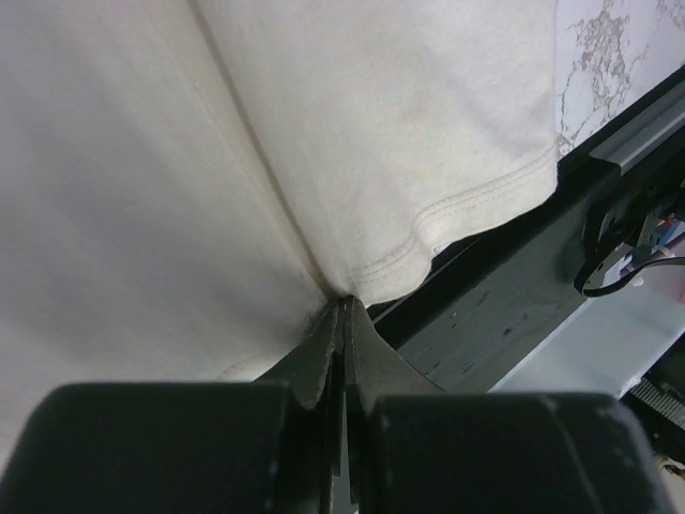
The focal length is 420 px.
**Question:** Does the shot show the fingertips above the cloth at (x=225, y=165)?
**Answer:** no

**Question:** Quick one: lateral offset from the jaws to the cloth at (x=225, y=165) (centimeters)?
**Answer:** 2.7 left

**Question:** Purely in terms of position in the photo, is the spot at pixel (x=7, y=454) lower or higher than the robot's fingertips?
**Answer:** lower

